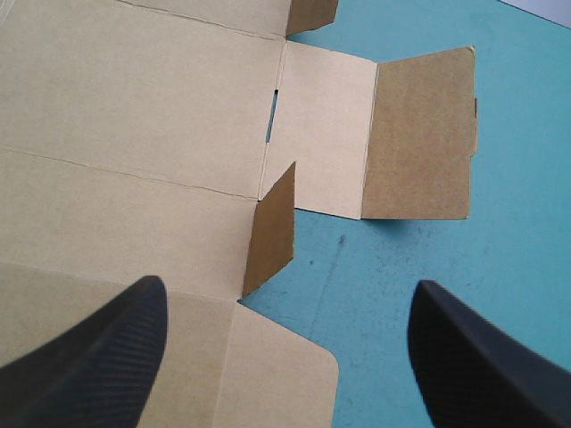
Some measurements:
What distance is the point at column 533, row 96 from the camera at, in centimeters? 51.8cm
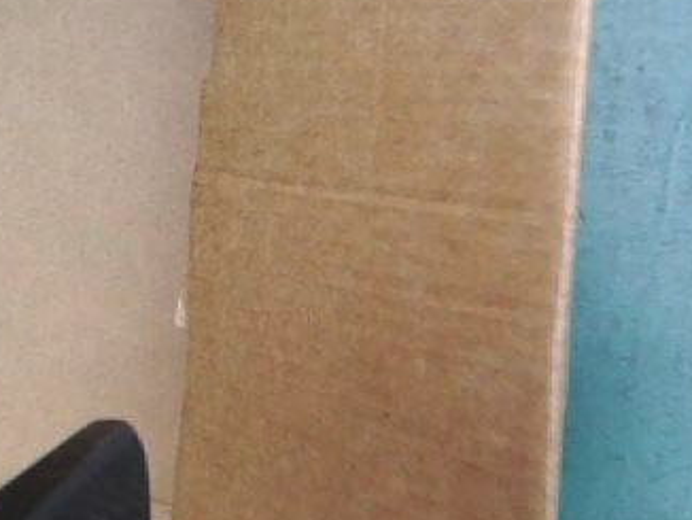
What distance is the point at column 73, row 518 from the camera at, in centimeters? 10.3cm
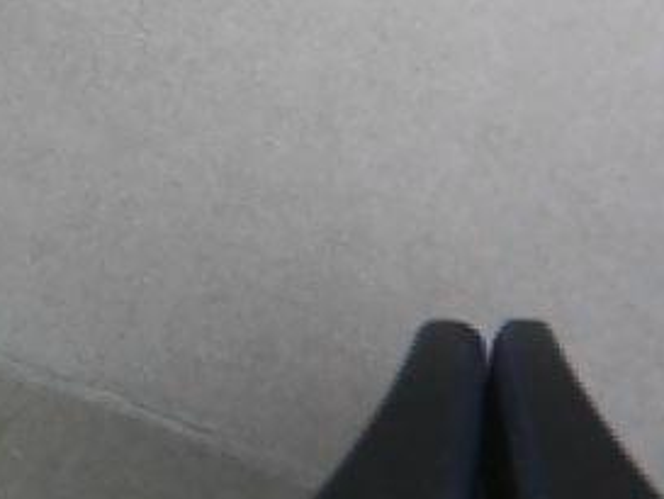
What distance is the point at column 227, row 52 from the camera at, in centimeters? 17.4cm
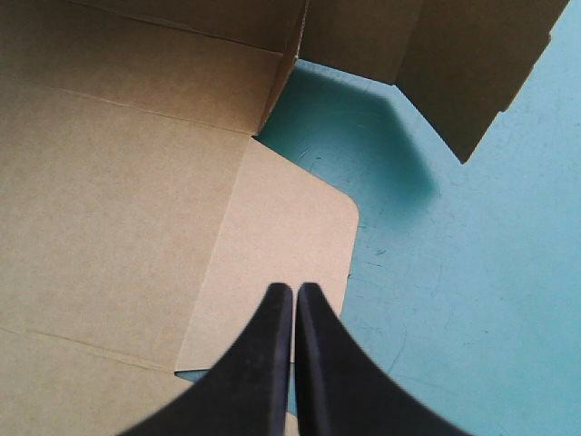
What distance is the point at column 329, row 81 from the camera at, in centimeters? 40.3cm
